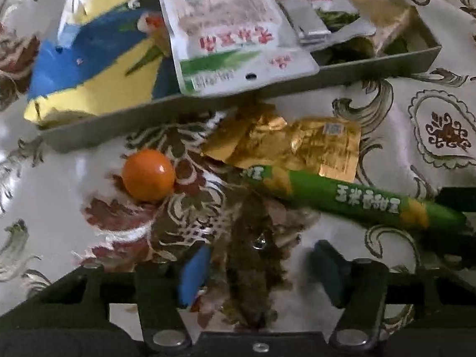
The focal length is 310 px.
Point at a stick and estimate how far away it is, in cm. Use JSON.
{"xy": [345, 196], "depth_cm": 16.6}
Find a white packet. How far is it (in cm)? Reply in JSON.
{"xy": [224, 23], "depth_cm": 22.5}
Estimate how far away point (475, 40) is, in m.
0.243
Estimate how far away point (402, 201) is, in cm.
15.9
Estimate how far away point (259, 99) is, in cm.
23.3
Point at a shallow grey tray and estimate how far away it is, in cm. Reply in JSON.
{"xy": [341, 73], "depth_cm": 22.4}
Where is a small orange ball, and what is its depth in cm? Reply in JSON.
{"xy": [148, 174], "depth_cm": 18.3}
